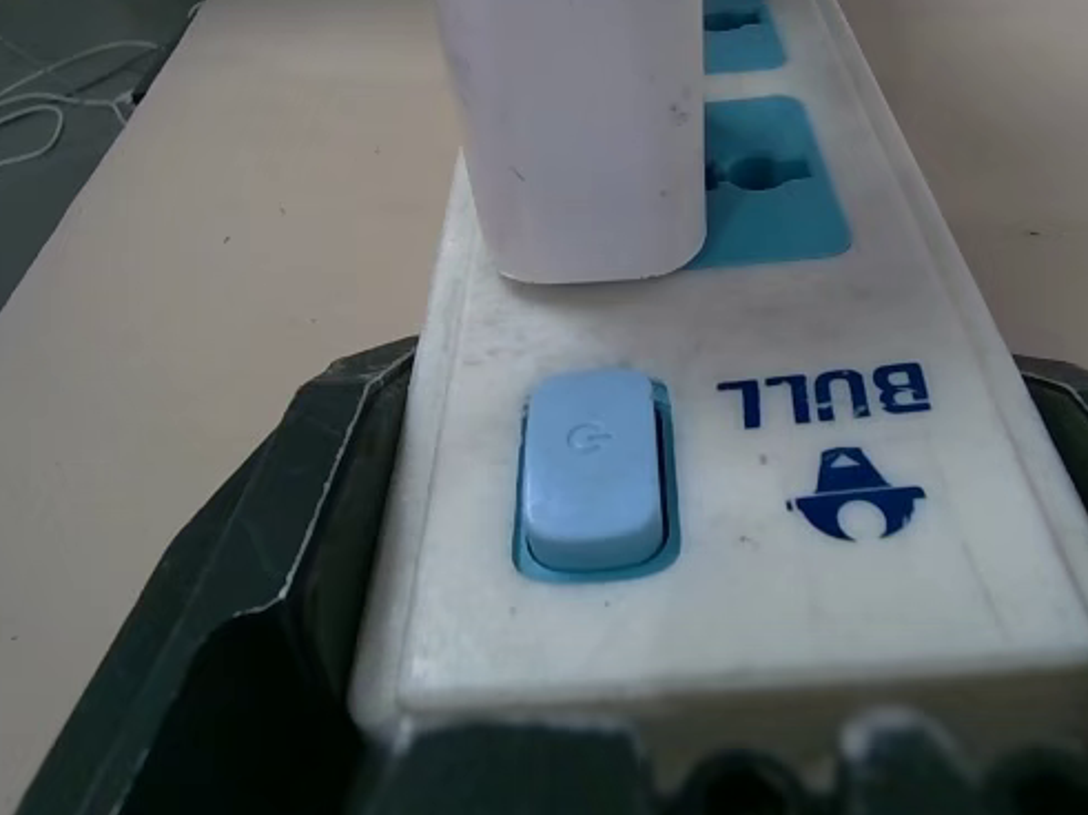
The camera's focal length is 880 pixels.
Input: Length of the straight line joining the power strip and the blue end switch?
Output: roughly 2.0 centimeters
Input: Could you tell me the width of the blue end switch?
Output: roughly 1.3 centimeters
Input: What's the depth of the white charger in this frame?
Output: roughly 7.2 centimeters
